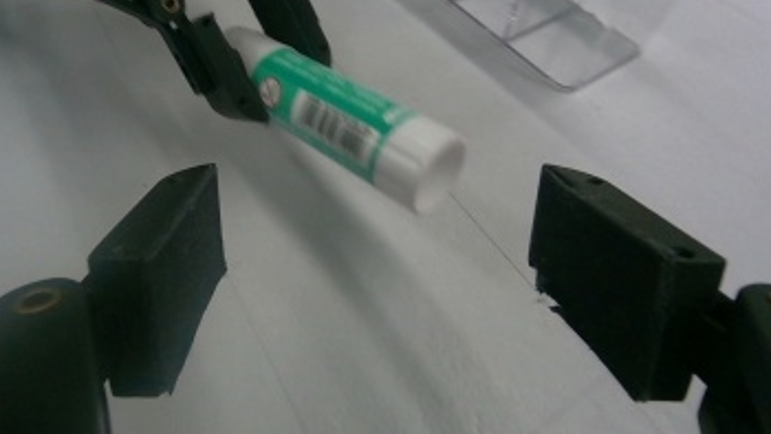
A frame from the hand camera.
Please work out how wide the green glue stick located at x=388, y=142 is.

2.4cm

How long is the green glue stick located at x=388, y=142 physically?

7.3cm

